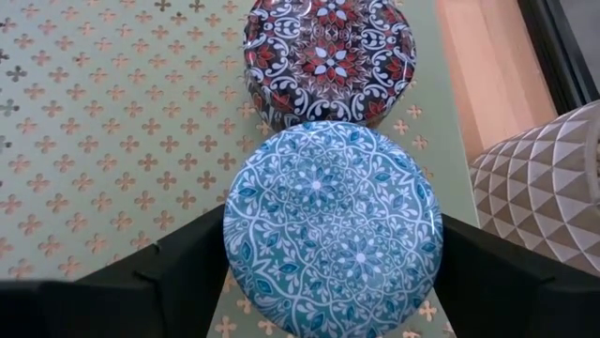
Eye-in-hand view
**What is the forward (approach-axis) distance from the jaw tips to the purple patterned holder at pixel (x=328, y=56), in cm? Return JSON.**
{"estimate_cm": 1.5}

**Measure how far the blue patterned holder at pixel (x=333, y=225) is from the gripper's fingertips. I need it in cm. Return JSON.**
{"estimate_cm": 2.7}

**Please report the up or down distance, in the wrist camera image, between the gripper's pointing line and the purple patterned holder at pixel (x=328, y=56). I need it in cm. Return JSON. Count down as positive.**
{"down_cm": -5.5}

